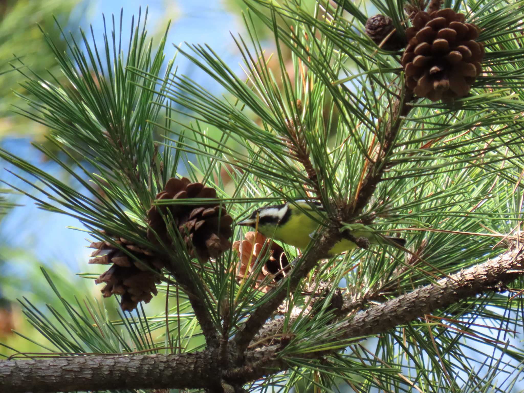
Q: Camera distance of the large brown pine cone at x=441, y=55? Measure in mm.
A: 490
Q: How wide must the gripper open to fit around the large brown pine cone at x=441, y=55? Measure in mm.
A: 49
